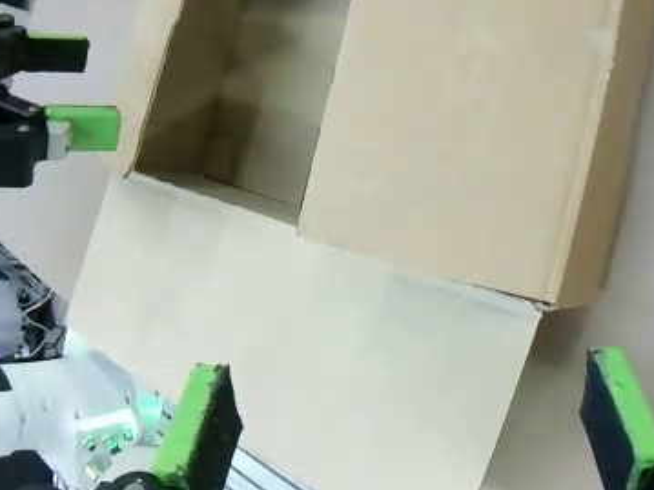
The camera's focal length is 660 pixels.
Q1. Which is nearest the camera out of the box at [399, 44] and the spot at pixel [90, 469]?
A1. The box at [399, 44].

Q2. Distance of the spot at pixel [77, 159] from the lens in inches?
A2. 27.2 in.

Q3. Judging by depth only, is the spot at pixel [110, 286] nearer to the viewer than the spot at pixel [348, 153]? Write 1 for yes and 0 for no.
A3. 0

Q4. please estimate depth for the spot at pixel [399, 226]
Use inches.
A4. 11.5 in.

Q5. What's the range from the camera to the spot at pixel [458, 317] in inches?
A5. 12.1 in.

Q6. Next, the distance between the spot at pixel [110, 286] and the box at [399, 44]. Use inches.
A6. 11.3 in.

